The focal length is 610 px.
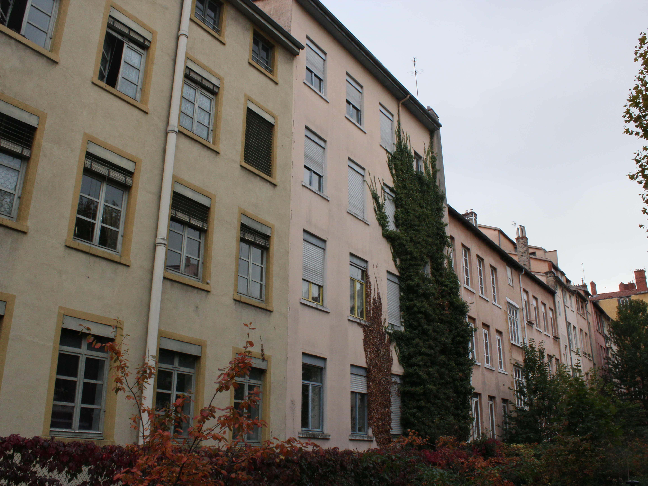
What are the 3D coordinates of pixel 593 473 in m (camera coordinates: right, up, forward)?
(7.32, -6.26, 16.60)

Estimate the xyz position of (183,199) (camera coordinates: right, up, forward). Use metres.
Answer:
(-3.02, 0.93, 13.04)

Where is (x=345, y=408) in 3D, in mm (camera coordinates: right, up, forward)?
(596, -4532, 16708)

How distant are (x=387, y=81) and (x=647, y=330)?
39.9 meters

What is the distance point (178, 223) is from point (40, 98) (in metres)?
3.70

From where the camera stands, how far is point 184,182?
514 inches

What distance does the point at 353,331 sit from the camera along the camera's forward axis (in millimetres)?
17741

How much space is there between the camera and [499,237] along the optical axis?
131 feet

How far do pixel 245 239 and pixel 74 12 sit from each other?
19.7 feet

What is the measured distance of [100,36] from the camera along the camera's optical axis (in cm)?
1185

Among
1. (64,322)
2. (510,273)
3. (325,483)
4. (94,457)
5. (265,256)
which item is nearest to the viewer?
(94,457)

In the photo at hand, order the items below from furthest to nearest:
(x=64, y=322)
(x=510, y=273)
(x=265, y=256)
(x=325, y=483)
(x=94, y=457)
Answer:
(x=510, y=273) → (x=265, y=256) → (x=325, y=483) → (x=64, y=322) → (x=94, y=457)

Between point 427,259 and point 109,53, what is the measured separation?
13.1m

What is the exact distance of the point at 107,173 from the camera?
1148cm

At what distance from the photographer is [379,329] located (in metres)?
18.8

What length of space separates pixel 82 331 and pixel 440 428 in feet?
42.9

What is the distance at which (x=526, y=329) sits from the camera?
3370 cm

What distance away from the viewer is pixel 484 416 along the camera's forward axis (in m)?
25.9

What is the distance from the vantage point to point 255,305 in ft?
46.4

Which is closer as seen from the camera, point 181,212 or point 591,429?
point 181,212

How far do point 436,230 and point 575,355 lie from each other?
22.7 meters

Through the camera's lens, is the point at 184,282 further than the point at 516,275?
No

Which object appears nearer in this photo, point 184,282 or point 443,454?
point 184,282
